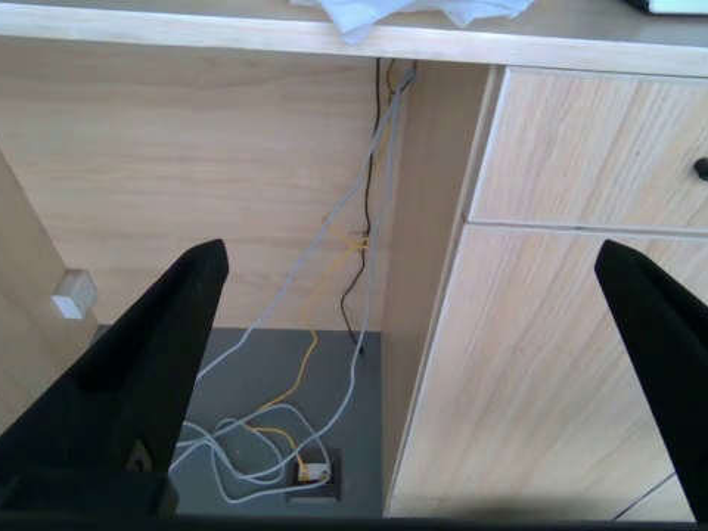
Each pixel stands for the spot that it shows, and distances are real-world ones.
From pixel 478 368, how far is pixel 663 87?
32.5cm

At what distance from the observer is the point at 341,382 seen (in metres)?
1.174

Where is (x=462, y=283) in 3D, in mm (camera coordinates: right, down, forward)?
(96, 17, 431)

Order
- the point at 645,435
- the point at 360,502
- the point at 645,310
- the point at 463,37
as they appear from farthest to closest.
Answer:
1. the point at 360,502
2. the point at 645,435
3. the point at 463,37
4. the point at 645,310

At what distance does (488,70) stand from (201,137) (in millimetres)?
707

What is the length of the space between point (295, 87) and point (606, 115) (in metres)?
0.613

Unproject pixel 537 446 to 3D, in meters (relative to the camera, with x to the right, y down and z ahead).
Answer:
(0.253, 0.249, 0.664)

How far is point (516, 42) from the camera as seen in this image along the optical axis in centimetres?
28.2

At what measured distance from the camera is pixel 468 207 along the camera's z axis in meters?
0.370

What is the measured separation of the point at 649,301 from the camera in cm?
10.0

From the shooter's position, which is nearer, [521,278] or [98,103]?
[521,278]

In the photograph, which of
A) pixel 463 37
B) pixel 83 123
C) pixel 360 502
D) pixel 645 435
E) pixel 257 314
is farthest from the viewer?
pixel 257 314

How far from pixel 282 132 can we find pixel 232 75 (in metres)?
0.121

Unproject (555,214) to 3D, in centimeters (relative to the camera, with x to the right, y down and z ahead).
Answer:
(15.4, -3.8, 37.0)

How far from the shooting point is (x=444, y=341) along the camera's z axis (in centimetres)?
49.5

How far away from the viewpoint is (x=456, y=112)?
40.4cm

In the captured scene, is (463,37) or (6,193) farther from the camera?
(6,193)

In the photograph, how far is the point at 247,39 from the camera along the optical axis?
0.302 m

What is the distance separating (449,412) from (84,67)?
77.3 cm

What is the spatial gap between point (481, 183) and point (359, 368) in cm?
90.5

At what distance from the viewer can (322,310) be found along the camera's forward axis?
4.030 ft

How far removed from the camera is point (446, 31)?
28.9 centimetres

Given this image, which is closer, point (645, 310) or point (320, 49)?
point (645, 310)
